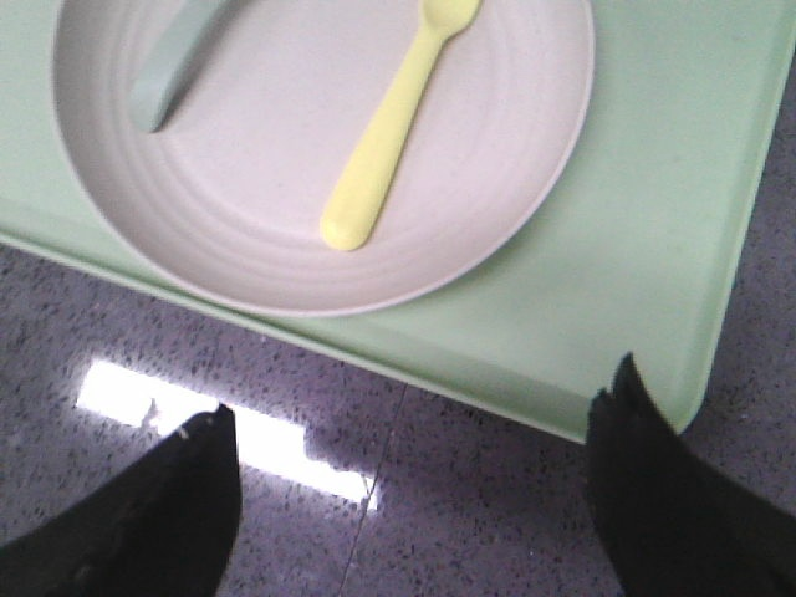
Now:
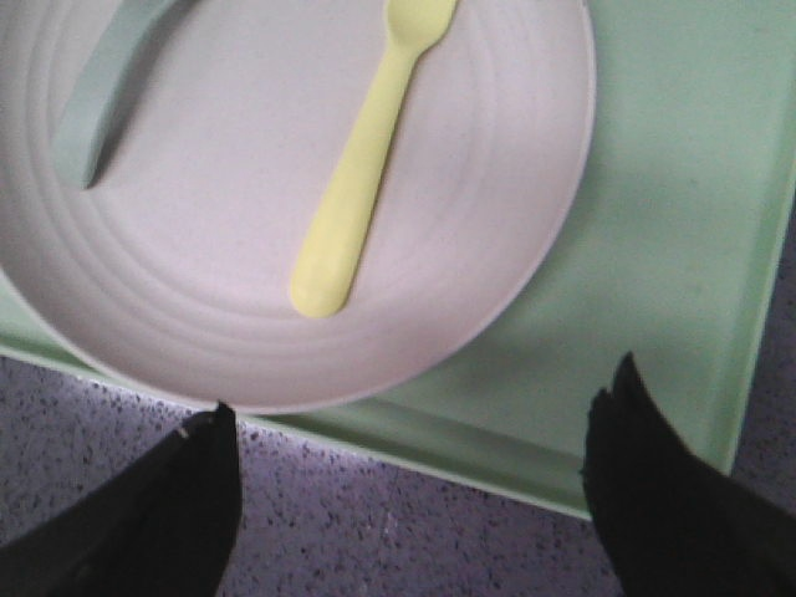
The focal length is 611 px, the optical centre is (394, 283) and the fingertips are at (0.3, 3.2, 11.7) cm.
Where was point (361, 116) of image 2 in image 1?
[393, 84]
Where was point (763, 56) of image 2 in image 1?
[740, 59]
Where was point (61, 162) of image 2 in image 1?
[135, 109]
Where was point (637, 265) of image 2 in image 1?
[624, 226]
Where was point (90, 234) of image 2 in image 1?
[153, 169]
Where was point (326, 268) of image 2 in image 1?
[353, 210]
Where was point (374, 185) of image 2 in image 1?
[400, 144]
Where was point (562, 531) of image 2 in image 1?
[549, 458]
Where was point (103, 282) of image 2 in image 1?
[161, 208]
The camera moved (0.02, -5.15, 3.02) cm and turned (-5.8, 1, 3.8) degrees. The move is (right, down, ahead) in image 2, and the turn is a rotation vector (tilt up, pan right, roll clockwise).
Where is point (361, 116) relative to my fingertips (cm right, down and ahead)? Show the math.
In image 1: (393, 84)
Lens distortion: small
With the camera's turn undone = (393, 84) rotated by (5.8, -1, -3.8) degrees = (366, 14)
Disparity in y = 14 - 116 = -102 px
Pixels from centre = 14 - 283 = -269 px
Depth = (focal length * move down - pixels from centre * move ahead) / disparity = (611 * (-5.15) - (-269) * 3.02) / (-102) = (-3146.65 - (-812.38)) / (-102) = -2334.27 / (-102) = 22.9 cm
Right of the camera = (x - centre x) * depth / focal length = (361 - 394) * 22.9 / 611 = -1.2 cm
Down from the camera = (y - centre y) * depth / focal length = (116 - 283) * 22.9 / 611 = -6.3 cm
Offset = (right, down, depth) - fingertips = (-1.2, -6.3, 22.9) - (0.3, 3.2, 11.7) = (-1.5, -9.5, 11.2) cm
If I closed now, would that point be between the fingertips? no
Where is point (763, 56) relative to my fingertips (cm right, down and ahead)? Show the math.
In image 1: (740, 59)
Lens distortion: small
With the camera's turn undone = (740, 59) rotated by (5.8, -1, -3.8) degrees = (723, -35)
Disparity in y = -35 - 56 = -91 px
Pixels from centre = -35 - 283 = -318 px
Depth = (focal length * move down - pixels from centre * move ahead) / disparity = (611 * (-5.15) - (-318) * 3.02) / (-91) = (-3146.65 - (-960.36)) / (-91) = -2186.29 / (-91) = 24.0 cm
Right of the camera ~ 14.3 cm
Down from the camera ~ -8.9 cm
Offset = (right, down, depth) - fingertips = (14.3, -8.9, 24.0) - (0.3, 3.2, 11.7) = (14.0, -12.1, 12.3) cm
If I closed now, would that point be between the fingertips? no
